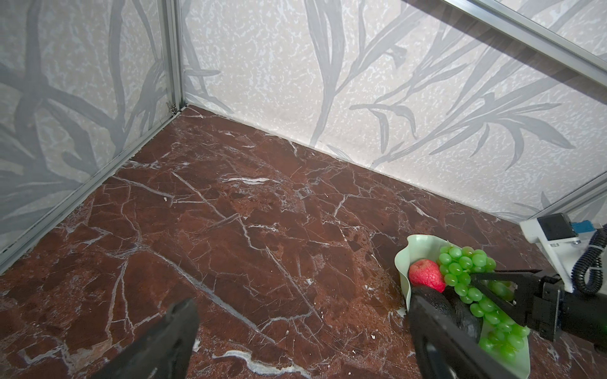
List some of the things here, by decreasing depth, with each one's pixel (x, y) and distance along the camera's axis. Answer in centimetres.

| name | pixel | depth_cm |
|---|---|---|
| light green bowl | [419, 246] | 41.8 |
| red apple | [426, 272] | 38.5 |
| black avocado | [471, 325] | 34.2 |

